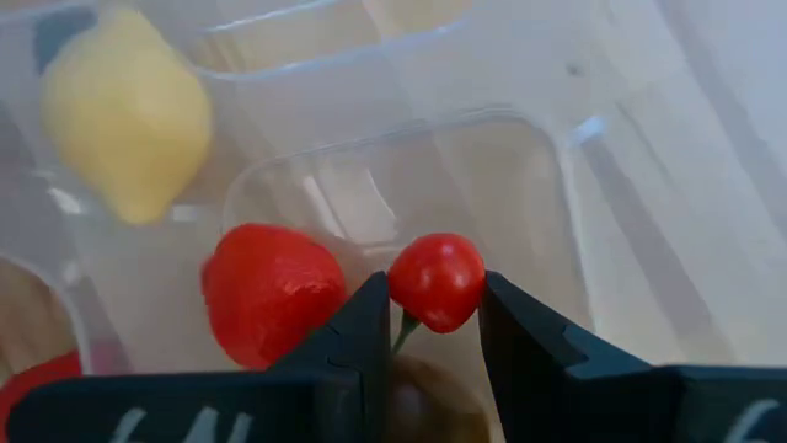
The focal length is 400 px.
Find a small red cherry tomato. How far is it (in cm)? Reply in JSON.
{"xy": [435, 282], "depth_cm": 9.5}
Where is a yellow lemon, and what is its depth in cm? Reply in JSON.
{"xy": [126, 113], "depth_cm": 10.6}
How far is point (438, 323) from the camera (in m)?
0.097
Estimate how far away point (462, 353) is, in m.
0.137
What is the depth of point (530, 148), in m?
0.137
